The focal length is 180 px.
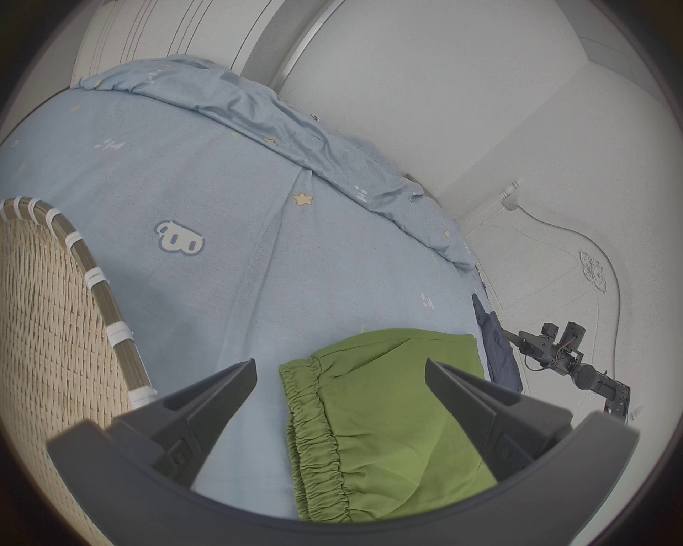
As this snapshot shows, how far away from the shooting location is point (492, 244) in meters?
0.905

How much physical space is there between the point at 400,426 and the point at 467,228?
131.1 cm

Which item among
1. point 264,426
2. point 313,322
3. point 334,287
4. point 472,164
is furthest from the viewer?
point 472,164

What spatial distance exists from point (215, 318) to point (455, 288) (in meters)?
0.606

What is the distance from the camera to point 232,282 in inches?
5.98

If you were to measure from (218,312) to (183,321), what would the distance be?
0.097 feet

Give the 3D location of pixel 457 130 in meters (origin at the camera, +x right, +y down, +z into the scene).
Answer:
(0.887, -1.089, 1.035)

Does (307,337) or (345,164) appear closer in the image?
(307,337)

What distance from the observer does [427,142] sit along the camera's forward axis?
113.6 cm

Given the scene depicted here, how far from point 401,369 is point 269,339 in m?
0.152

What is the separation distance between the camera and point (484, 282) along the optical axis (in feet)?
2.946

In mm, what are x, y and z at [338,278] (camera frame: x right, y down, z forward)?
(-3, 6, 237)

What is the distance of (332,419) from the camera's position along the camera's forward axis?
12.4cm

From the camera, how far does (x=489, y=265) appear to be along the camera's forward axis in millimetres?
896

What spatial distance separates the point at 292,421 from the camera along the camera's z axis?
0.361 ft

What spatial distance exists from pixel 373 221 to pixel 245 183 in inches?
10.64

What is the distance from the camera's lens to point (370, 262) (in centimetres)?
30.4

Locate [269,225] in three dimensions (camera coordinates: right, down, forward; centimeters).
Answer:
(-8.7, -5.8, 21.3)

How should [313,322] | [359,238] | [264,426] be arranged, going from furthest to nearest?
[359,238] > [313,322] > [264,426]

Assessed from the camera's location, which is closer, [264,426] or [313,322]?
[264,426]

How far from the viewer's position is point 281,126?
323 mm

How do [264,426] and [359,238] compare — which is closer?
[264,426]

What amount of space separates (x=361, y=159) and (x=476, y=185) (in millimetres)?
1319
